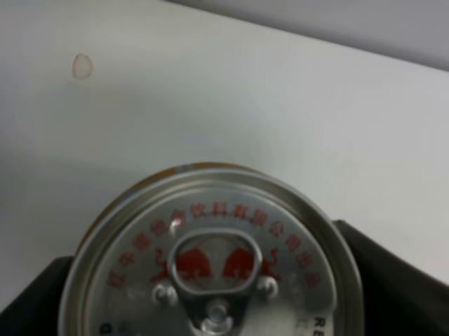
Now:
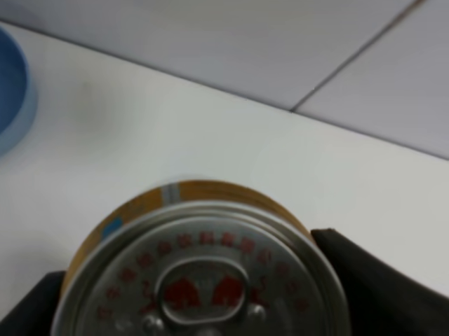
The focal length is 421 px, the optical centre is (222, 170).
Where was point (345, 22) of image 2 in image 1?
out of view
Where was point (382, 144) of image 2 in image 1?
out of view
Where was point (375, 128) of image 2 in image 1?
out of view
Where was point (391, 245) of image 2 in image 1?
out of view
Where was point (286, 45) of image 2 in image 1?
out of view
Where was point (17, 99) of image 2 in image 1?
out of view
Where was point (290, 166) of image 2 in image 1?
out of view
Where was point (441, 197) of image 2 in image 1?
out of view
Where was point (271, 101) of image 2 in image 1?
out of view
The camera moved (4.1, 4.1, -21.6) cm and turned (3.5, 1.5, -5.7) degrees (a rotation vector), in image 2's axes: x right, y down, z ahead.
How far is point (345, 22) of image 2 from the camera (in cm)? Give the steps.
In image 1: out of view, so can't triangulate
Estimated depth ≈ 22.7 cm
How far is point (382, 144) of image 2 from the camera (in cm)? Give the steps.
In image 1: out of view, so can't triangulate
Estimated depth ≈ 38.5 cm
